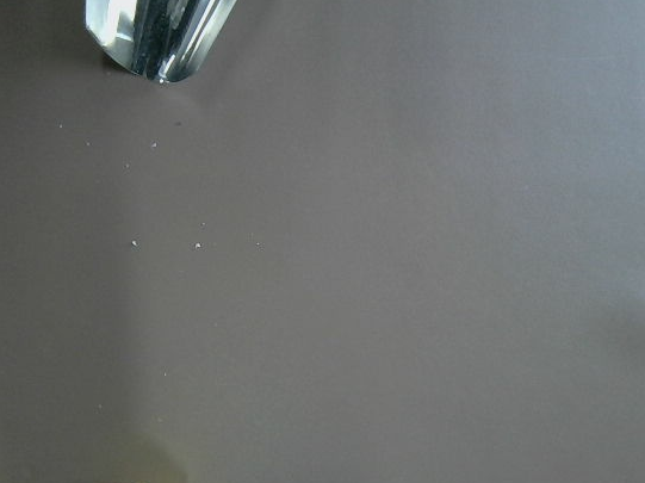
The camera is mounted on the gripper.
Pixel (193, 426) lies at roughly 36.7cm from the camera.
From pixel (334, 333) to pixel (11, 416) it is 21.6cm.
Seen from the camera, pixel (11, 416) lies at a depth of 35.4cm.
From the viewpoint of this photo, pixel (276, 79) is 35.1cm away.
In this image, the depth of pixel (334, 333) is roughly 37.1cm.
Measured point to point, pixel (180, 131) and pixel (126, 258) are 8.7cm apart.
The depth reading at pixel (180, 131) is 34.8cm.
